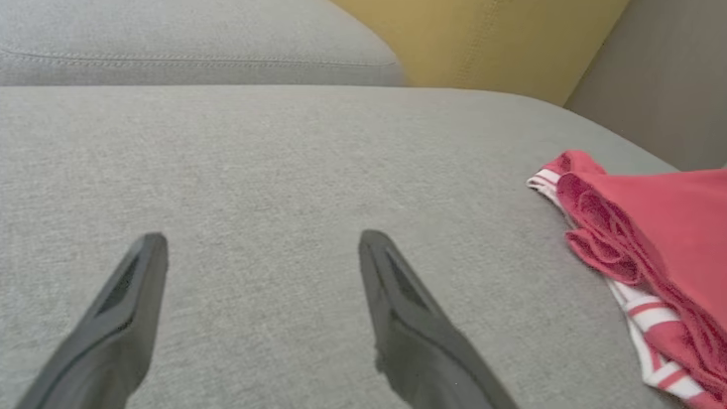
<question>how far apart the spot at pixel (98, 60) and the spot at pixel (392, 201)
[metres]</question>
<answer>around 0.336 m</answer>
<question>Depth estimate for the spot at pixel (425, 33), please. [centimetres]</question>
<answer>around 73.7 cm</answer>
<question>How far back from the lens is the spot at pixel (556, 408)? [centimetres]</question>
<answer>around 20.0 cm</answer>
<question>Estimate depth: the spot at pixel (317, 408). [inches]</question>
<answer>around 6.2 in</answer>
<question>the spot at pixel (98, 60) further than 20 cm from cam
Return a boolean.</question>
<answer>true</answer>
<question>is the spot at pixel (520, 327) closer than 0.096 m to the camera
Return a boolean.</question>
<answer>false</answer>
